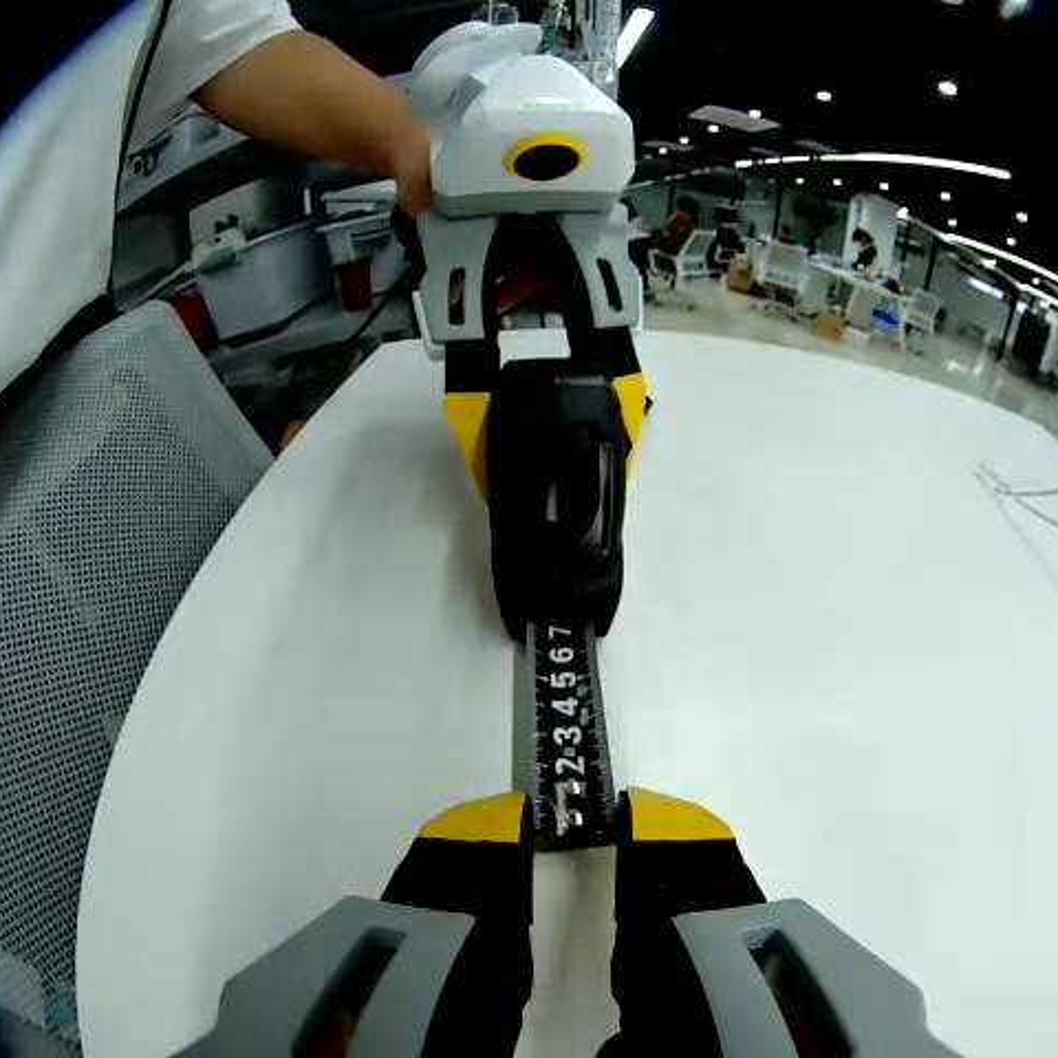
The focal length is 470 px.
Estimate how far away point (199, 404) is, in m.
0.23
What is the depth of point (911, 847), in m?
0.11
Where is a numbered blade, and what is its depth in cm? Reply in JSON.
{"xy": [574, 787], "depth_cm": 11.5}
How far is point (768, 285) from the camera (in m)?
3.46
